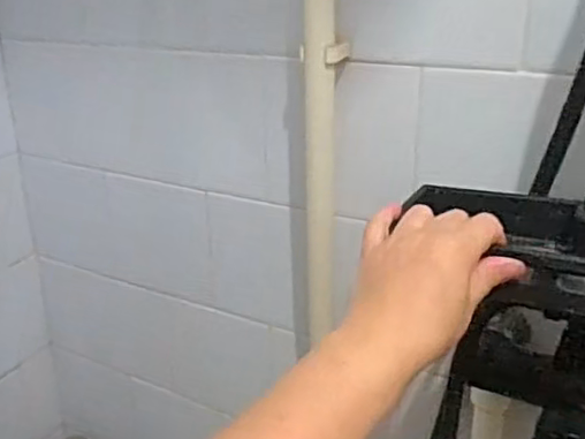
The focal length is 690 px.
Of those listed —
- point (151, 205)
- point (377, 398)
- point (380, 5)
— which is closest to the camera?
point (377, 398)

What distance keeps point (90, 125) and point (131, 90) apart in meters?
0.082

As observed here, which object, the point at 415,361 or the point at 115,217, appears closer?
the point at 415,361

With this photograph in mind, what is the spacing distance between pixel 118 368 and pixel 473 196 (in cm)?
70.7

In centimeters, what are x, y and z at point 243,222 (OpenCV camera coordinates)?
(-8.3, 0.6, 112.4)

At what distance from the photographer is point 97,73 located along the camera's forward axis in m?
0.927

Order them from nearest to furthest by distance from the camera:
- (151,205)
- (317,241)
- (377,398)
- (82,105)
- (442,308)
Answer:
(377,398)
(442,308)
(317,241)
(82,105)
(151,205)

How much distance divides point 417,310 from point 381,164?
9.43 inches

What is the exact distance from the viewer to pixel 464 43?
22.60 inches

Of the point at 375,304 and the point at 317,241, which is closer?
the point at 375,304

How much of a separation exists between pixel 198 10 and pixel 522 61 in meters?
0.569

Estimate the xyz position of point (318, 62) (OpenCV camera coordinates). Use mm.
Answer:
(20, -131, 584)

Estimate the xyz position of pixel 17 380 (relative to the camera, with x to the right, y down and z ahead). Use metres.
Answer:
(-0.393, 0.231, 0.939)

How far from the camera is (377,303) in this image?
417 mm

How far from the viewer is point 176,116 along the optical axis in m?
1.029

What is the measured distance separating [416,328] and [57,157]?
0.658 m

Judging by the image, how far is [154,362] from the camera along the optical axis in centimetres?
109.8

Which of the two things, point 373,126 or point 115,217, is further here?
point 115,217

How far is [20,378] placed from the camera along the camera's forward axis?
94.1 centimetres

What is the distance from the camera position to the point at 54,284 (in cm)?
95.5

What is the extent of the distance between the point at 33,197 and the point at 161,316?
0.305 metres

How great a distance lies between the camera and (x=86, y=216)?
0.969m

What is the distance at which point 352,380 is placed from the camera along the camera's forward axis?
14.65 inches
